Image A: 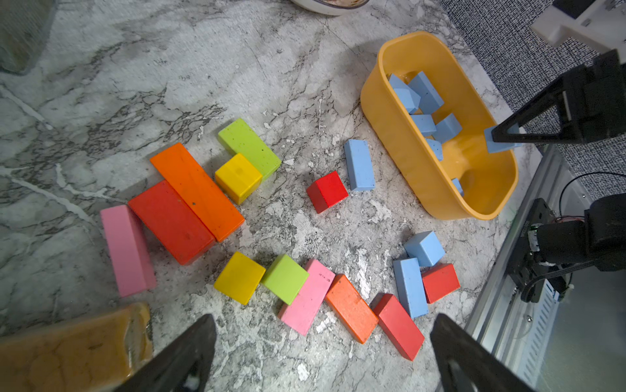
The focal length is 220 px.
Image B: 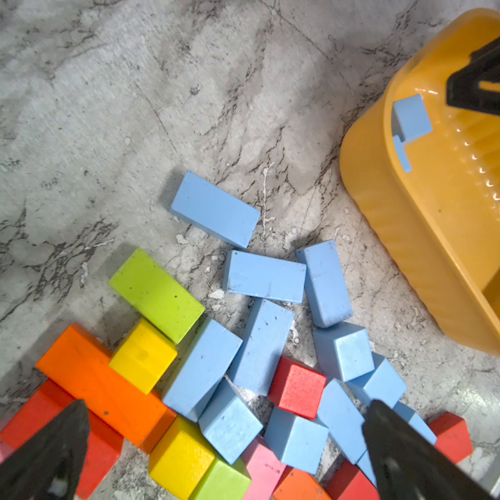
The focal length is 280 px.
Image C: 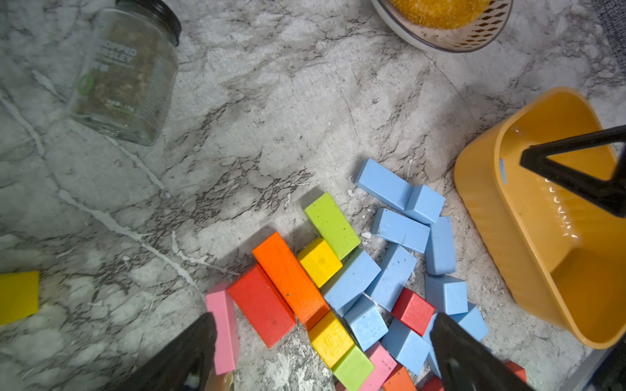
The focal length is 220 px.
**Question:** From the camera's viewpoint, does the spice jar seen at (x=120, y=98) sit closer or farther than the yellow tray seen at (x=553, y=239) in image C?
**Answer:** Closer

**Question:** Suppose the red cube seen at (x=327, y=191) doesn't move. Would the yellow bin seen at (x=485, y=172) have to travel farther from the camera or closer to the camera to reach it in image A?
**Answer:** Closer

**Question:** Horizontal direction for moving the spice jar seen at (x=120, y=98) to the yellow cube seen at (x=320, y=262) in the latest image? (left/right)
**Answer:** Right

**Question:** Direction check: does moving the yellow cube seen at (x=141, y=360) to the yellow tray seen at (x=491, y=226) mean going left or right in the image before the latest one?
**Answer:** Right

